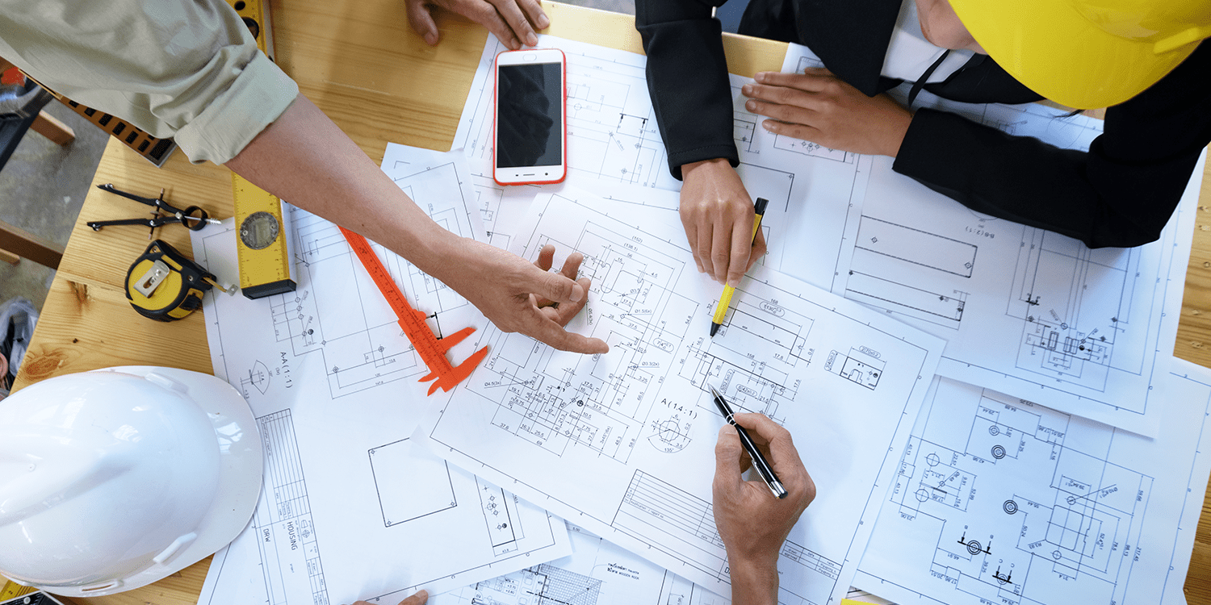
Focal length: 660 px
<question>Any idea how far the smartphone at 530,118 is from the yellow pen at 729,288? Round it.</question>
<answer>27 centimetres.</answer>
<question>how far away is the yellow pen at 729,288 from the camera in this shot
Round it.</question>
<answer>62 centimetres.</answer>
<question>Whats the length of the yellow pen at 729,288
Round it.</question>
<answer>14 centimetres.</answer>
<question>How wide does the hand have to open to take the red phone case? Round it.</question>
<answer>8 centimetres.</answer>
